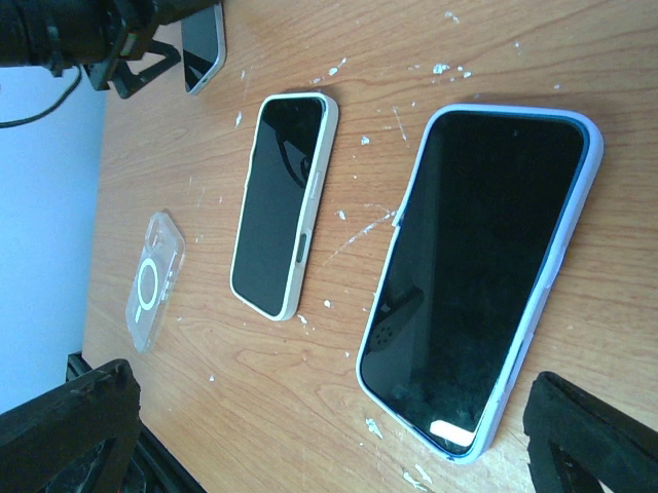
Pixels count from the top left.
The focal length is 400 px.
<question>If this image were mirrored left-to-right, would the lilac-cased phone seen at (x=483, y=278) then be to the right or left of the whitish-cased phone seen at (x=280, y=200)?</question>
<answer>left</answer>
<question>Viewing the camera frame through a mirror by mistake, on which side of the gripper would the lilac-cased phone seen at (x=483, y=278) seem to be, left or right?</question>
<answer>left</answer>
